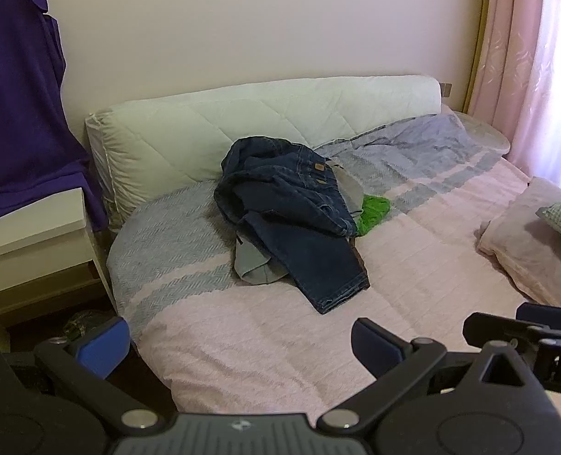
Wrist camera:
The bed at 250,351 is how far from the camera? Looking through the camera, the bed at 250,351 is about 0.599 m away.
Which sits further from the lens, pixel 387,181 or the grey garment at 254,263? In this photo, of the grey garment at 254,263 and pixel 387,181, the more distant one is pixel 387,181.
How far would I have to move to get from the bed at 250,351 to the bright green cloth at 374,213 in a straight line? The Euclidean distance from the bed at 250,351 to the bright green cloth at 374,213 measures 0.513 m.
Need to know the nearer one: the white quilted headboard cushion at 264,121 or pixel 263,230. In this photo, of the white quilted headboard cushion at 264,121 and pixel 263,230, the one closer to the camera is pixel 263,230.
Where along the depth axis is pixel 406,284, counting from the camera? The z-distance from the camera to pixel 406,284 is 0.781 m.
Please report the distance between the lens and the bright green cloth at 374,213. The estimated depth of the bright green cloth at 374,213 from the camera is 0.914 m.
